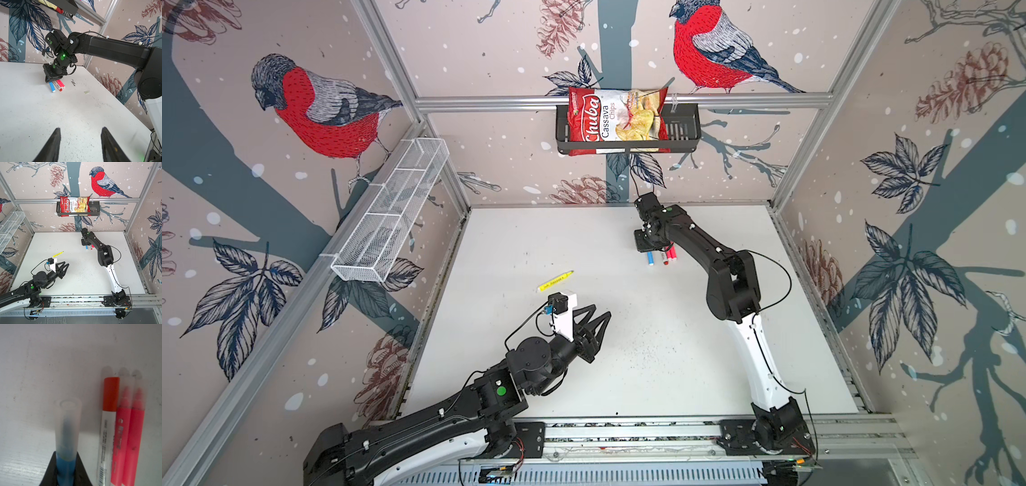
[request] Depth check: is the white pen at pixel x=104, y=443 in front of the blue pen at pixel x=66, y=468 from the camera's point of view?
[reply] no
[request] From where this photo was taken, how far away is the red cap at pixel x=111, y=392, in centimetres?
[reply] 11.7 centimetres
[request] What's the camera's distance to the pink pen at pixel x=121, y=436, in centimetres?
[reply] 12.2 centimetres
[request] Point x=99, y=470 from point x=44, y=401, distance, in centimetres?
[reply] 11.0 centimetres
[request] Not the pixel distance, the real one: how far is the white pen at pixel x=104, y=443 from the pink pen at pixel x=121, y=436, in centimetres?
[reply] 2.3 centimetres
